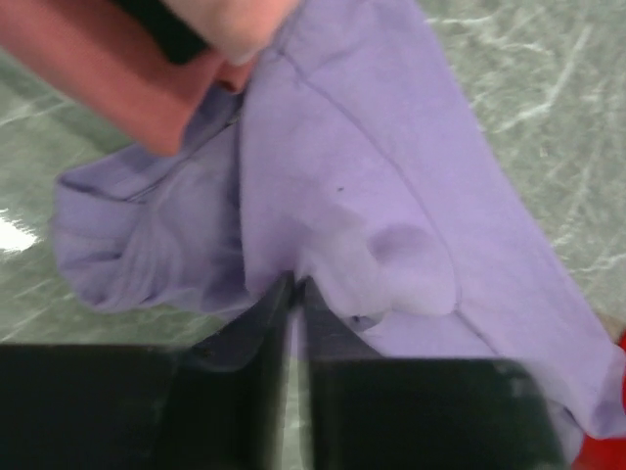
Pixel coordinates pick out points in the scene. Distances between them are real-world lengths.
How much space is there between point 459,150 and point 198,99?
0.681 ft

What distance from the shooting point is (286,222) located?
0.626ft

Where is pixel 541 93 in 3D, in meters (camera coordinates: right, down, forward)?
(0.208, -0.130, 0.342)

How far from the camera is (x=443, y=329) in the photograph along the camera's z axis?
32.4 centimetres

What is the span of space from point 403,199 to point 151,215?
0.161 m

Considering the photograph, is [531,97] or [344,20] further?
[531,97]

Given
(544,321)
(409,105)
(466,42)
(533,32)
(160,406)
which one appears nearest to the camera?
(160,406)

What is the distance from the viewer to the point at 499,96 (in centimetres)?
31.4

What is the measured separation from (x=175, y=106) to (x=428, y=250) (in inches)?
7.63

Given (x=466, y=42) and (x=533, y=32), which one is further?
(x=533, y=32)

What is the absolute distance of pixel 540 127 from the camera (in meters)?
0.351

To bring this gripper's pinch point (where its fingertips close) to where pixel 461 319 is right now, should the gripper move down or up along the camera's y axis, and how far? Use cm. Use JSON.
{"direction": "down", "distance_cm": 5.4}

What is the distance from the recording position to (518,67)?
32.0 centimetres

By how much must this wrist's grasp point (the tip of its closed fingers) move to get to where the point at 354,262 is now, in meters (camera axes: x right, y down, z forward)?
(0.026, -0.006, 0.032)

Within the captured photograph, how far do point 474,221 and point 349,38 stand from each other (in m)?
0.181

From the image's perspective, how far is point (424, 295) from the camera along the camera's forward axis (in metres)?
0.264

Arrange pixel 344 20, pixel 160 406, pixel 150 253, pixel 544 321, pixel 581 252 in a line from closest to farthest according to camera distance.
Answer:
pixel 160 406, pixel 150 253, pixel 344 20, pixel 544 321, pixel 581 252

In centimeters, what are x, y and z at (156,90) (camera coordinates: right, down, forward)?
(-5.4, -5.1, 13.2)

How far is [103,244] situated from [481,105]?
28.9cm

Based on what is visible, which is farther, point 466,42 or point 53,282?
point 466,42

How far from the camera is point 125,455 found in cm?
2.8

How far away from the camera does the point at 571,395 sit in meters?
0.451

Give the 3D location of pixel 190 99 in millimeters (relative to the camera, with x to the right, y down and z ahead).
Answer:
(-44, -50, 139)

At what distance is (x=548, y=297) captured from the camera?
0.402 meters

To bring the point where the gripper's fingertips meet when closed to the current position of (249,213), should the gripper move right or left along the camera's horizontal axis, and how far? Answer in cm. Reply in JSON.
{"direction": "left", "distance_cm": 2.4}

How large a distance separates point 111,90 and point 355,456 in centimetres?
13.6

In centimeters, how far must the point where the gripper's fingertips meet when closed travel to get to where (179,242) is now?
7.3
